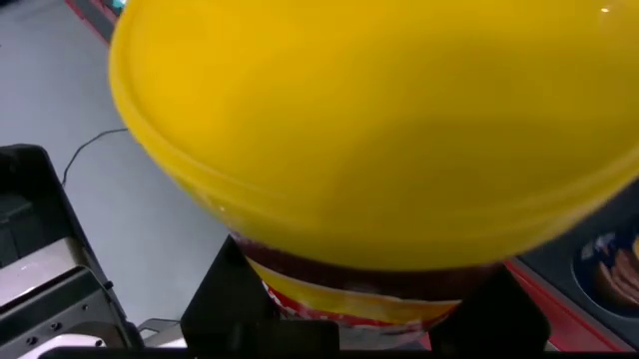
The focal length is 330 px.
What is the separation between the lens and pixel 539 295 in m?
0.268

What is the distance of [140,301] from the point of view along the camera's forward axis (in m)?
1.171

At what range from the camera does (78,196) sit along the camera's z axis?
1.396 metres

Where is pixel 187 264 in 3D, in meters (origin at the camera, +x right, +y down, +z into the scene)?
(-0.491, 0.320, 1.226)

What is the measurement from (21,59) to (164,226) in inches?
51.95

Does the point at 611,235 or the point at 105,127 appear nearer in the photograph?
the point at 611,235

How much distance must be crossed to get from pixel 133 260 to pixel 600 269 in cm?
138.0

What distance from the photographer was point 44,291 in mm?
387

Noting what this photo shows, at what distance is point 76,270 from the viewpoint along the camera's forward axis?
0.411m

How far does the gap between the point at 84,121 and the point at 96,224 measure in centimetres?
55.5

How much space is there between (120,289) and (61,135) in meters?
0.835

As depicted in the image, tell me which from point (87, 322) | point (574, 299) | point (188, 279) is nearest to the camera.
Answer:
point (574, 299)

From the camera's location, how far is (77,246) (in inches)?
17.00

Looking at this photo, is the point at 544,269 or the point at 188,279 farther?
the point at 188,279

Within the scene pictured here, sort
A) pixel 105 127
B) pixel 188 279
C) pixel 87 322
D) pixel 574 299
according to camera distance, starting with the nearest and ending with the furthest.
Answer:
pixel 574 299 → pixel 87 322 → pixel 188 279 → pixel 105 127

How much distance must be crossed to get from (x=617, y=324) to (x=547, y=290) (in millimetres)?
45

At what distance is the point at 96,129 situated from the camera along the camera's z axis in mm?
1536

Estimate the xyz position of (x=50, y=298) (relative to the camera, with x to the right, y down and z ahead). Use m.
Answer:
(-0.318, 0.142, 0.388)

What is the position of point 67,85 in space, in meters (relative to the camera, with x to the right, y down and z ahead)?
(-1.267, -0.476, 1.647)

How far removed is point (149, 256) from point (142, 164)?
44.0 cm

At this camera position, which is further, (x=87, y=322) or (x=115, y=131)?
(x=115, y=131)

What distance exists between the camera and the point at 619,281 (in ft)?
0.814

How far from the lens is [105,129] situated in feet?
5.039
